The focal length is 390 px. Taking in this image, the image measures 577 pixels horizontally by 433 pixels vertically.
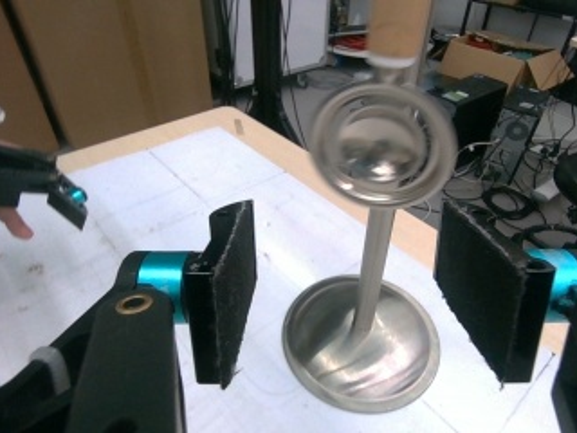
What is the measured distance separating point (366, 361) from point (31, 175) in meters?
0.332

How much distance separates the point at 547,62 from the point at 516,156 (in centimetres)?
98.7

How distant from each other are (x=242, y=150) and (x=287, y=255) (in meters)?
0.247

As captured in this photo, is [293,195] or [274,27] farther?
[274,27]

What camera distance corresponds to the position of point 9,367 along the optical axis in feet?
1.150

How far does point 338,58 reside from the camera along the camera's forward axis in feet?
8.896

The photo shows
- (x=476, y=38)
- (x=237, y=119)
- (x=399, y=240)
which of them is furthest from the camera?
(x=476, y=38)

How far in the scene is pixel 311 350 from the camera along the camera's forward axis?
0.353 meters

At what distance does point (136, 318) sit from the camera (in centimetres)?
6.2

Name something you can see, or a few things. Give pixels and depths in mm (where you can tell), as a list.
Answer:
- pole (372, 262): 302 mm
- blurred disc (383, 143)

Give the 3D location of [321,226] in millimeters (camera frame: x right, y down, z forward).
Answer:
(42, 12, 492)

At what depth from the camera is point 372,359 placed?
0.341m

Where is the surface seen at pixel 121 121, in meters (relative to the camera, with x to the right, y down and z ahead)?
(-0.772, -0.440, 1.851)

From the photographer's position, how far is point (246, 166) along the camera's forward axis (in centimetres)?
59.8

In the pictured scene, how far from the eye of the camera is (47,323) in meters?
0.385

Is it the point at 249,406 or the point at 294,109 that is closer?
the point at 249,406

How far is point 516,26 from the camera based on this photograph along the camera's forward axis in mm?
2511

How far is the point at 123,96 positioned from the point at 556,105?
94.41 inches
